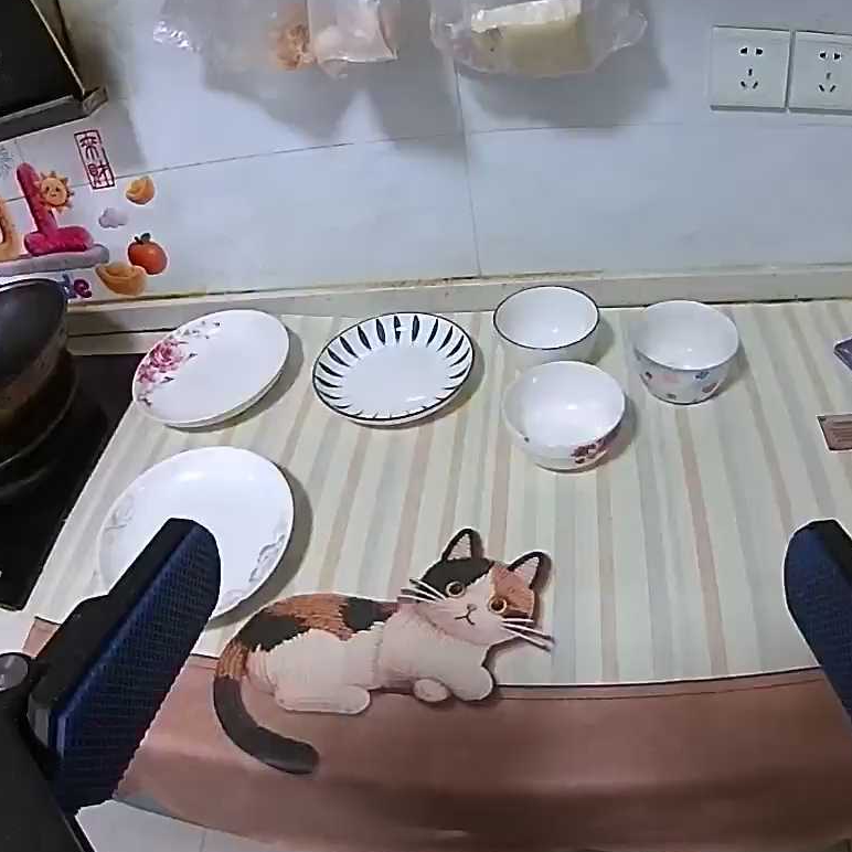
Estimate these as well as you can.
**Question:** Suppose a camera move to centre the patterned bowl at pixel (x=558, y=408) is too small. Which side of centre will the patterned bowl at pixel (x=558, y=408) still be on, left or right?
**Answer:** Right

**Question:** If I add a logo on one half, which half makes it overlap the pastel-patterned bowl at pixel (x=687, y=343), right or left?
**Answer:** Right

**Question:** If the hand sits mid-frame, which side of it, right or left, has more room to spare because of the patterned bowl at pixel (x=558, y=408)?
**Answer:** Left

